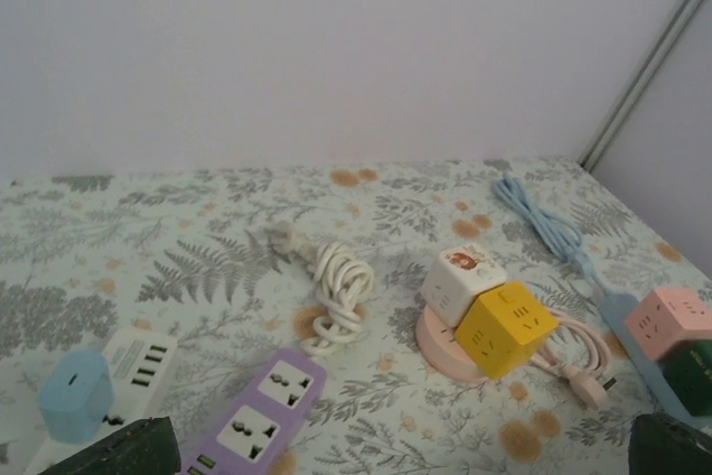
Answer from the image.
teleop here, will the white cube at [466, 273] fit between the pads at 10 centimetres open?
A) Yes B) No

A

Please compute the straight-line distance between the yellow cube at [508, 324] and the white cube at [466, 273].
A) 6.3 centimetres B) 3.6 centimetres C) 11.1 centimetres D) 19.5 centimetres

A

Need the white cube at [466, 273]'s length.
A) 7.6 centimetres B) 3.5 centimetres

A

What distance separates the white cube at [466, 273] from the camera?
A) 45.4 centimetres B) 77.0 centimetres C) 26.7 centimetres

A

